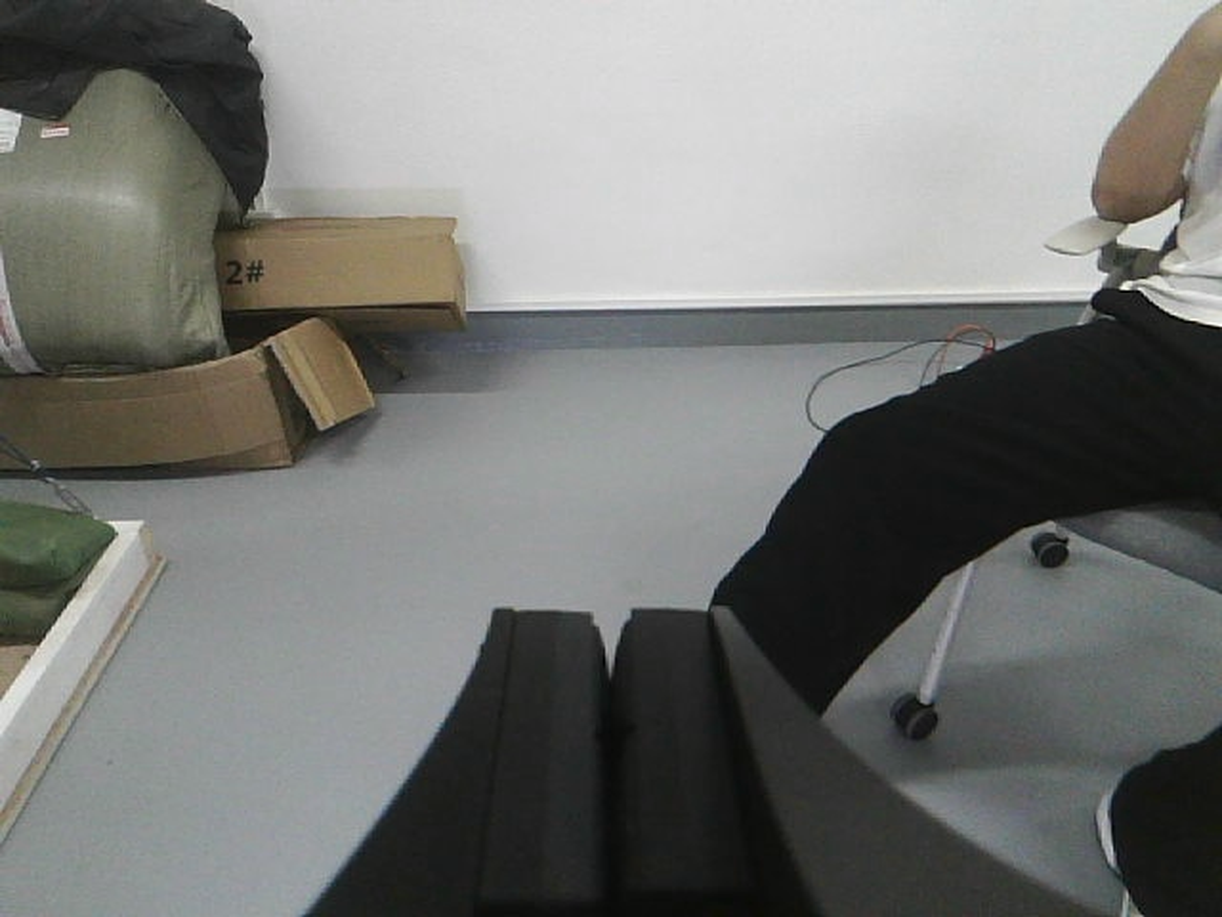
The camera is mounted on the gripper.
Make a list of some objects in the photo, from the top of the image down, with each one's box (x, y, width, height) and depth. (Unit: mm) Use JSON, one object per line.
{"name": "black jacket", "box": [0, 0, 267, 208], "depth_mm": 1788}
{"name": "cardboard box", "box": [216, 218, 250, 113], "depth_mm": 1958}
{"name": "white office chair", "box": [892, 218, 330, 523], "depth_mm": 972}
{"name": "cardboard box", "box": [0, 319, 374, 149], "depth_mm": 1796}
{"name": "green duffel bag", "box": [0, 501, 116, 139], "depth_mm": 1373}
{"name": "white wooden tray", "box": [0, 522, 164, 320], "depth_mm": 1252}

